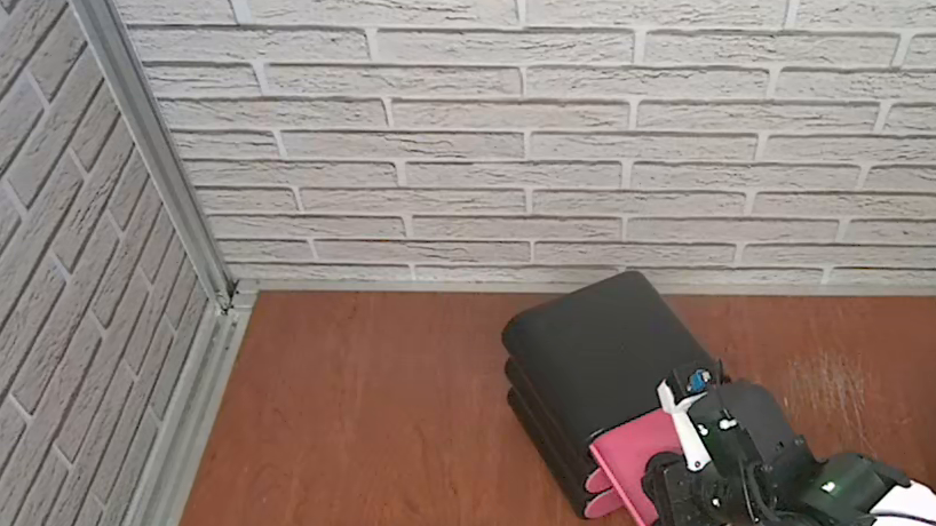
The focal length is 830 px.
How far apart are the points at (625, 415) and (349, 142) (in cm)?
53.0
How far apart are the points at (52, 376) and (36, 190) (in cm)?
19.2
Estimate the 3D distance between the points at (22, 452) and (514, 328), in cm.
51.3
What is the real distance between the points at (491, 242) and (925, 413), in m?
0.643
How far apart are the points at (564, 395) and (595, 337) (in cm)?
9.3
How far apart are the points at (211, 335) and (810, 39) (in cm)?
92.2
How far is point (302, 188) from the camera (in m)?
1.133
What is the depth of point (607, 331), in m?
0.965
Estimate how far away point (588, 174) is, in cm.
111.6
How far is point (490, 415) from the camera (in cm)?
109.0
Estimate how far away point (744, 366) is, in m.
1.140
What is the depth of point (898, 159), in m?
1.101
